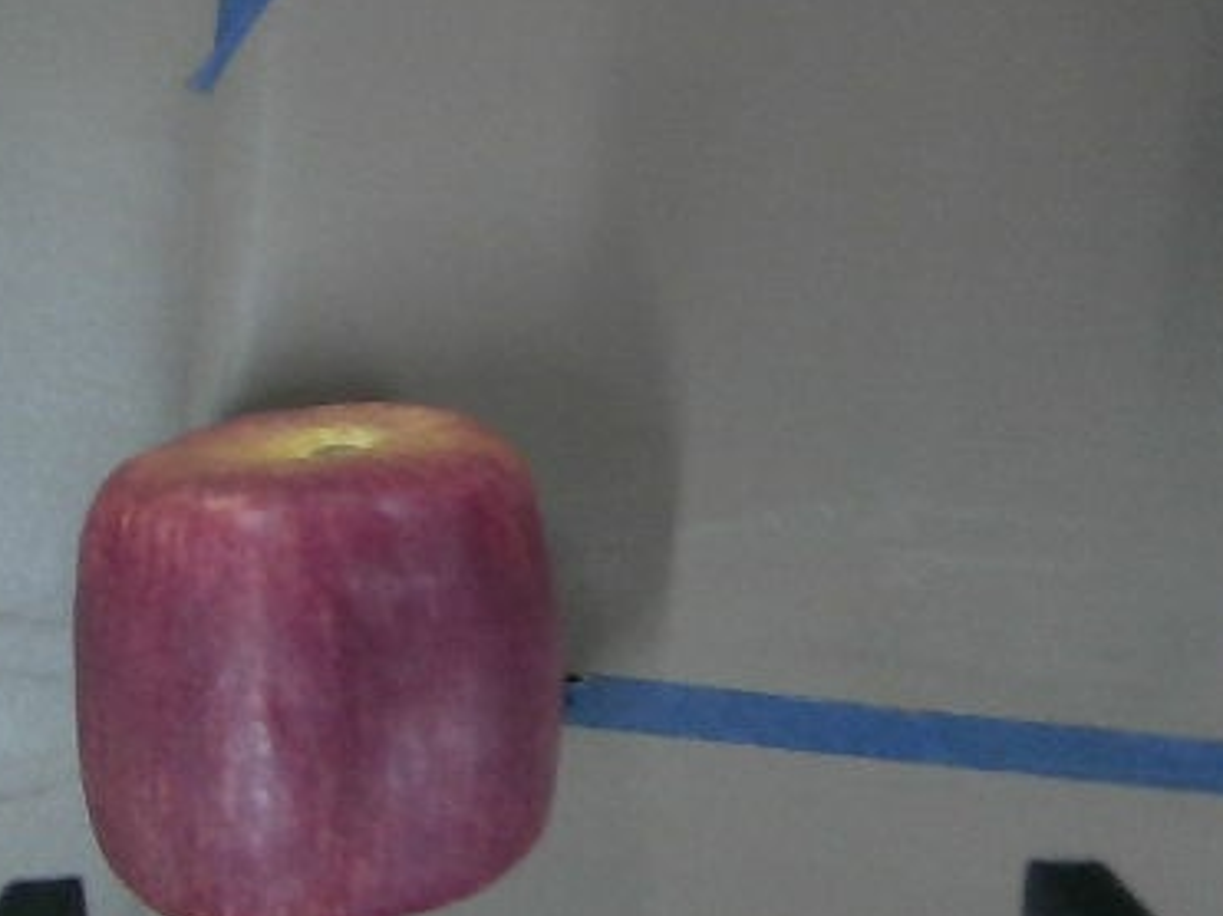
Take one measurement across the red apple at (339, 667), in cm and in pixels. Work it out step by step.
Real size ≈ 6.8 cm
Endpoints: (77, 691), (557, 648)
Size in pixels = √((557 − 77)² + (691 − 648)²) = 482 px
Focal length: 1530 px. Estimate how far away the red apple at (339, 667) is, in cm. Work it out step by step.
Depth = focal length × real size ÷ size in pixels = 1530 × 6.8 ÷ 482 = 21.6 cm
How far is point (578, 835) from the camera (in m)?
0.27
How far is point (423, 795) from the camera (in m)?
0.20
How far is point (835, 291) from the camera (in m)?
0.26
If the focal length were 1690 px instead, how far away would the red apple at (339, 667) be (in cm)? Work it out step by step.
Depth = focal length × real size ÷ size in pixels = 1690 × 6.8 ÷ 482 = 23.8 cm
